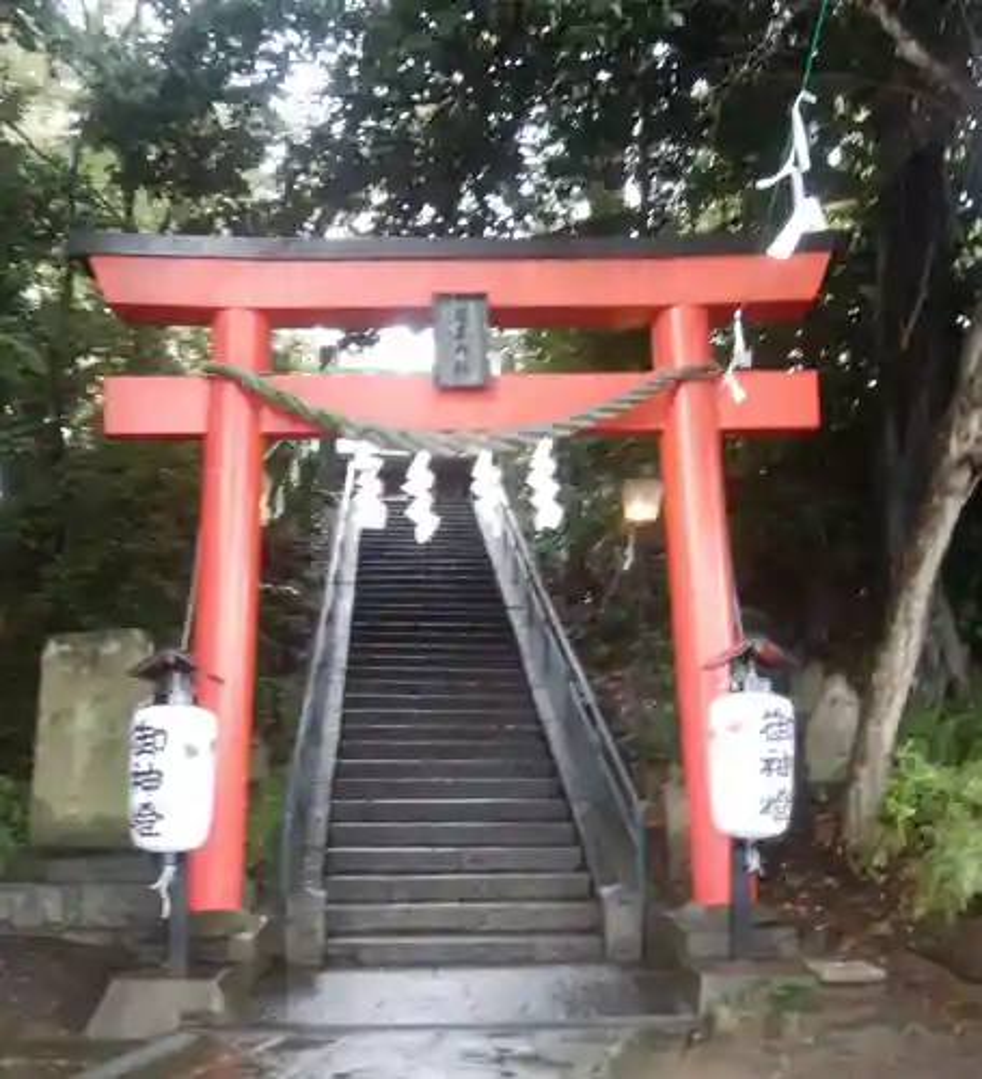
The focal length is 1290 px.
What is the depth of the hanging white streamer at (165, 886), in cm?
734.4
